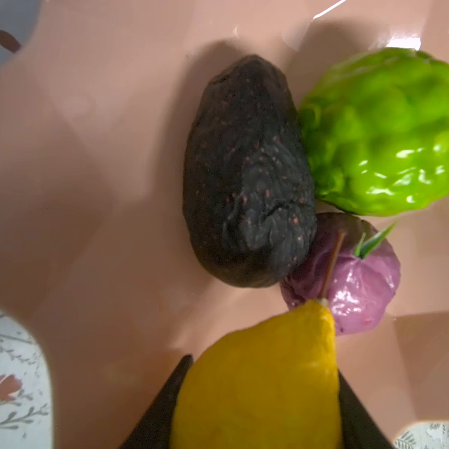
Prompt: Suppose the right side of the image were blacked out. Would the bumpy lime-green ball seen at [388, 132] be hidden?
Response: Yes.

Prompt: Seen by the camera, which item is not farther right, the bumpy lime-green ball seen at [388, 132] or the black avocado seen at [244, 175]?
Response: The black avocado.

